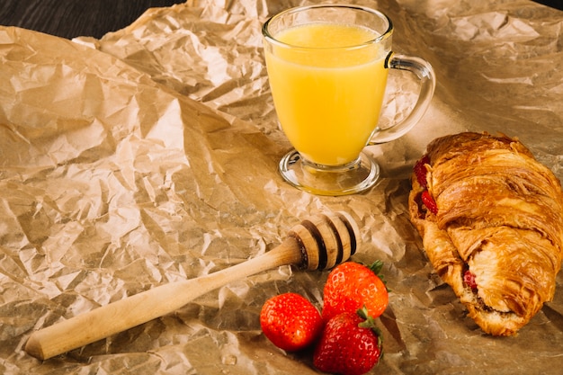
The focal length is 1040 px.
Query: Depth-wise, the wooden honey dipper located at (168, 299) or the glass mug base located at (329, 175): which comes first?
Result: The wooden honey dipper
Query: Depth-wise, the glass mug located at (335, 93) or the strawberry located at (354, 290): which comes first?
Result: The strawberry
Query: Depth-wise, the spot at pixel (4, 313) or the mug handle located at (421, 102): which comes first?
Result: The spot at pixel (4, 313)
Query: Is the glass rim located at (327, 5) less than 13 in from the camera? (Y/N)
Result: N
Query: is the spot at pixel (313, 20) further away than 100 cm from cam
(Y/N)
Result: N
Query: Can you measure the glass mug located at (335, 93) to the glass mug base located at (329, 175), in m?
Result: Roughly 0.066 m
